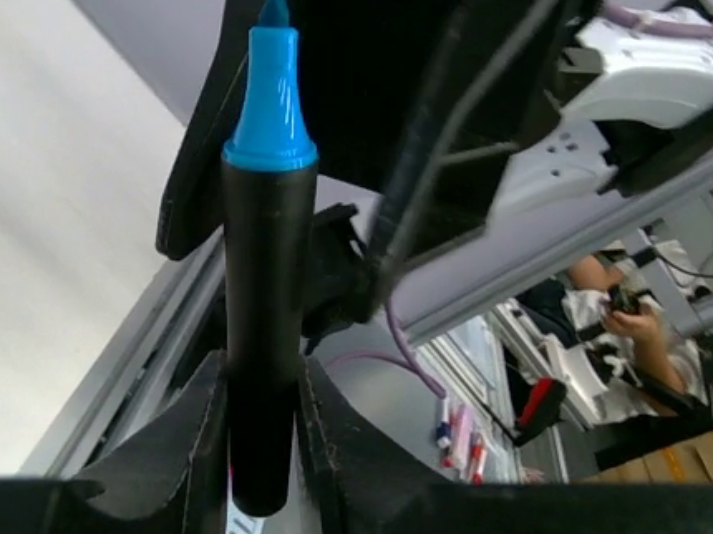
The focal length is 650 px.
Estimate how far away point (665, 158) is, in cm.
45.1
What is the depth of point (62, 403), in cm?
39.9
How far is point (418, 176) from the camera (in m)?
0.12
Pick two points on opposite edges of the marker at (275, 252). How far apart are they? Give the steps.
Actual size ≈ 1.4 cm
Opposite edges: (226, 252), (305, 252)
Size in the image = 305 − 226 = 79 px
